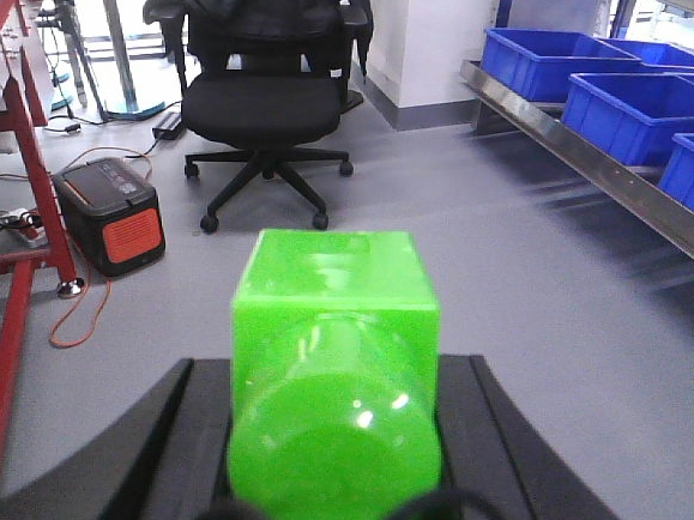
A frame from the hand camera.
Input: Estimate the true distance between the spot at (665,404) and the green block seen at (335,291). (in feet) No need to be exact.
Output: 5
Input: Tell me the distance from the camera to the spot at (563,2). (in feet) No need to be exact.
Output: 8
Input: Find the distance between the spot at (563,2) and the spot at (378,513). (in feet) No need to be exact.
Output: 9
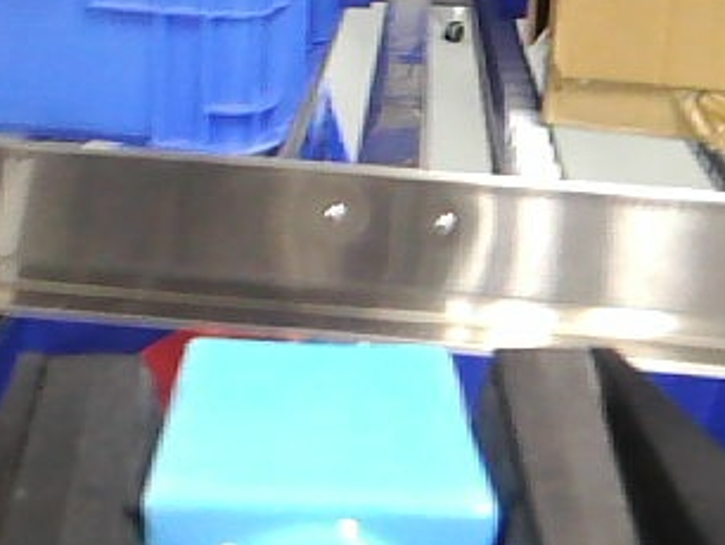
Input: Estimate the true distance between the spot at (193,463) and the spot at (53,240). (in feet) No need to be exact.
Output: 2
Input: Tell me the distance from the camera to the spot at (53,240). (in feet) No need to be exact.
Output: 2
Input: Find the distance between the block seen at (318,465) and the spot at (283,321). (in feet) No need to be exact.
Output: 2
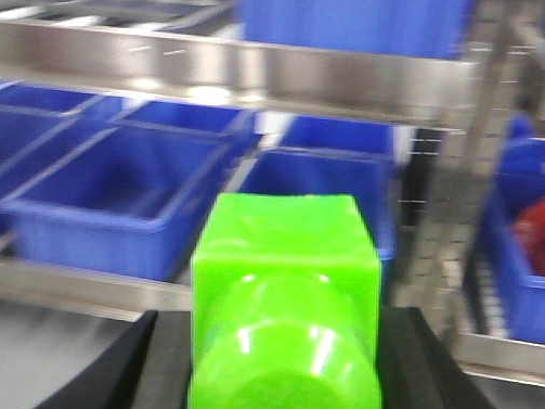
Input: Estimate the true distance between the spot at (196,202) and the spot at (365,363). (in feet) No need to be exact.
Output: 4
Input: Tell me the distance from the camera to the spot at (50,130). (in feet) No need to be exact.
Output: 5
Input: Find the distance between the spot at (18,194) and the bright green block seen at (285,282). (in feet) No need to be exact.
Output: 4
